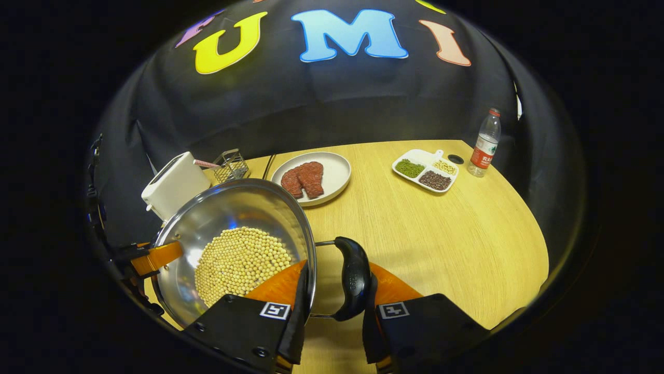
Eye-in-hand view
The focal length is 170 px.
the pot at column 233, row 208 distance from viewpoint ... 0.214 m
point column 303, row 299 distance from viewpoint ... 0.076 m
the wooden table at column 441, row 244 distance from viewpoint ... 0.237 m
point column 308, row 145 distance from viewpoint ... 0.592 m
point column 445, row 200 distance from viewpoint ... 0.308 m
